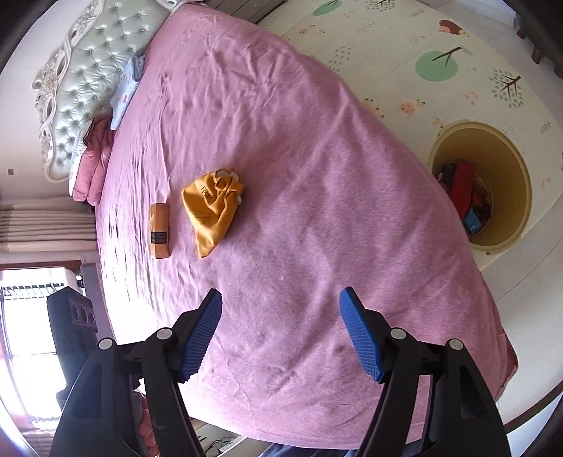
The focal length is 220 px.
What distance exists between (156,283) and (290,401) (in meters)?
0.453

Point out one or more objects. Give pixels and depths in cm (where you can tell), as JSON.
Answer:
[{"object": "patterned floor mat", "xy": [405, 53]}, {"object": "tufted headboard", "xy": [81, 81]}, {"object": "yellow bin", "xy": [507, 141]}, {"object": "pink bed cover", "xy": [299, 176], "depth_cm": 25.0}]

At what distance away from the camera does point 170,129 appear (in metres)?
0.451

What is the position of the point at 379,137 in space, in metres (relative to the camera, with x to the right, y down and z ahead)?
(0.107, -0.106, 0.197)

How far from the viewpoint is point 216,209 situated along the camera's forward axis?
287 mm

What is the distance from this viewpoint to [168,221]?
440 mm

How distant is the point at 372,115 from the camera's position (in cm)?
20.9

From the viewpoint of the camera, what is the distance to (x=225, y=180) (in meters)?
0.263

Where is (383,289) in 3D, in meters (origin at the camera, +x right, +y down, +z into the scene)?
(0.101, 0.052, 0.191)

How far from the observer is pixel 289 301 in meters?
0.256

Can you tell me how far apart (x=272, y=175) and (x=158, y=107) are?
588mm

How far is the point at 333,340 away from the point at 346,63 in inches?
39.13

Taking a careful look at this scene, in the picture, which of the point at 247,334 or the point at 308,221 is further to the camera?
the point at 247,334

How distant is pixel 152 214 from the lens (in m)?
0.426

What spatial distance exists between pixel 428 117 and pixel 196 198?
759 mm

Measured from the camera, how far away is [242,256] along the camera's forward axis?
29.8 cm

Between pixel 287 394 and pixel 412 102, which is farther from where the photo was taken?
pixel 412 102

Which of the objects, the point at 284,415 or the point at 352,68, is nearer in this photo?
the point at 284,415
